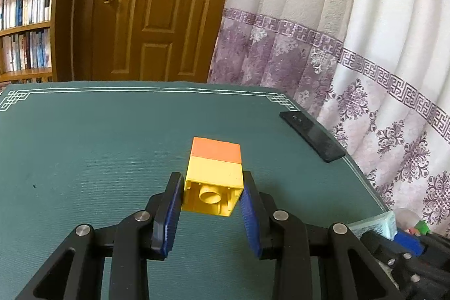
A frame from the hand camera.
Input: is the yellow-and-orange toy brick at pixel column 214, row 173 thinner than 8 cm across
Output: yes
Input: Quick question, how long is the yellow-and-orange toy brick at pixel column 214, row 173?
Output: 4.8 cm end to end.
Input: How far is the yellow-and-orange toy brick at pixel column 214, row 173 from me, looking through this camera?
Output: 10.9 cm from the camera.
